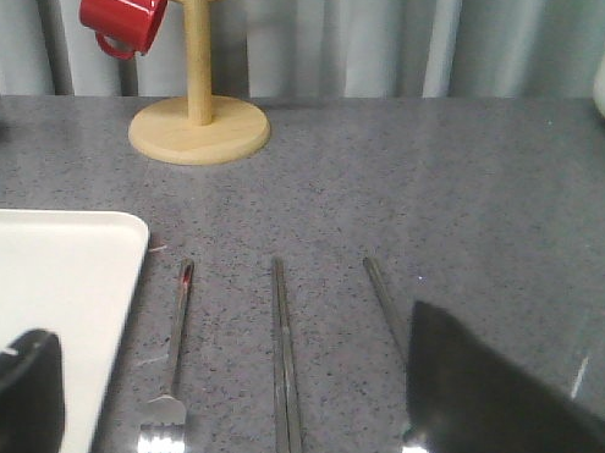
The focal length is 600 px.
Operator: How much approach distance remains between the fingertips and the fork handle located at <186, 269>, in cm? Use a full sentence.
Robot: The remaining forward travel before the fingers are even with the fork handle located at <186, 269> is 30.1 cm.
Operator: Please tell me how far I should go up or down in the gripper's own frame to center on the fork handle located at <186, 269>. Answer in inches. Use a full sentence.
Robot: The up/down offset of the fork handle located at <186, 269> from the tool axis, in the gripper's frame, is 5.2 in down.
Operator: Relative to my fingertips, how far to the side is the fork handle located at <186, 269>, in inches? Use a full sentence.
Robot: For the fingers to line up with the fork handle located at <186, 269>, the hand should shift 1.4 in to the left.
